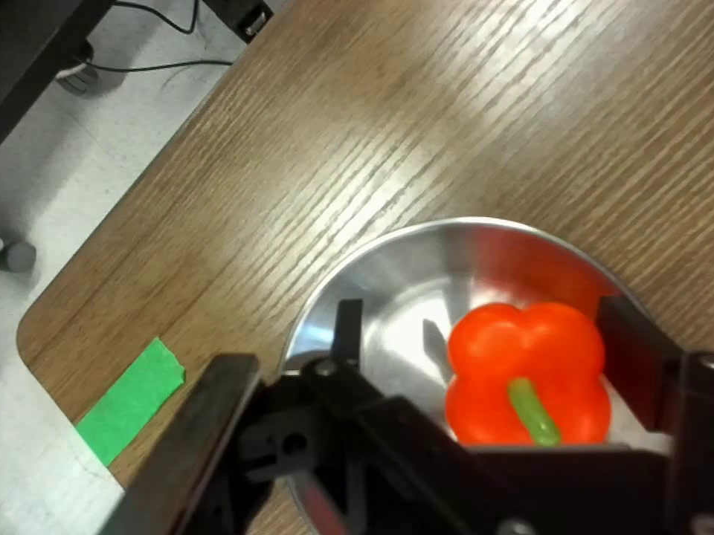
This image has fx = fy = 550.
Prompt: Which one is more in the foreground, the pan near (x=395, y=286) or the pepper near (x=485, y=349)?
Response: the pepper

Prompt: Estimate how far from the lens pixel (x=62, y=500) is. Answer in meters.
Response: 1.13 meters

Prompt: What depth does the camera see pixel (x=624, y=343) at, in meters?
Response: 0.15 meters

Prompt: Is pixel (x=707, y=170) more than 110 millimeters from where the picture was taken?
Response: yes

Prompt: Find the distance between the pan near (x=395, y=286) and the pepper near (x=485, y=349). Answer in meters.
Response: 0.06 meters

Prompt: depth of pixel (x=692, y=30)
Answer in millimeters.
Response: 188 millimeters

